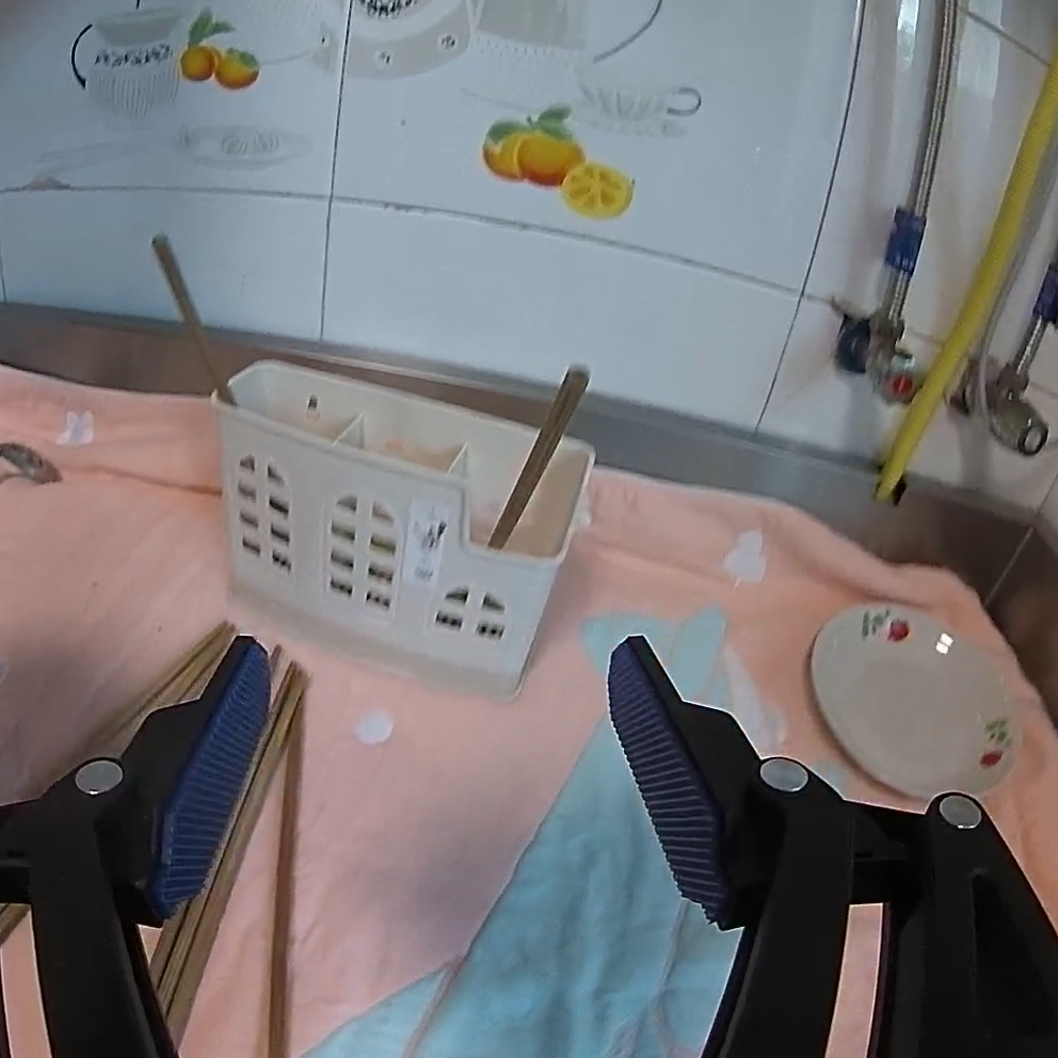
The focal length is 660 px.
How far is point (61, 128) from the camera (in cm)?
40.8
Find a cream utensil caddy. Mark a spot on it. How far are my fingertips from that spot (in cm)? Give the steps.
Where the fingertips would meet: at (439, 663), depth ≈ 12.9 cm
Cream utensil caddy: at (362, 500), depth ≈ 31.2 cm
Ahead = object depth - fingertip depth = 31.2 - 12.9 = 18.3 cm
Right of the fingertips ≈ -3.5 cm
Down from the fingertips ≈ -2.8 cm
Total distance = √(ahead² + right² + down²) = √(18.3² + (-3.5)² + (-2.8)²) = 18.8 cm
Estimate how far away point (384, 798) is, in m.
0.300
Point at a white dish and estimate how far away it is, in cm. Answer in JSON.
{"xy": [918, 707], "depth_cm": 35.1}
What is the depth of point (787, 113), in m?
0.323
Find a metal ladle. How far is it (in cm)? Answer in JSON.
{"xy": [18, 457], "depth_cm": 44.1}
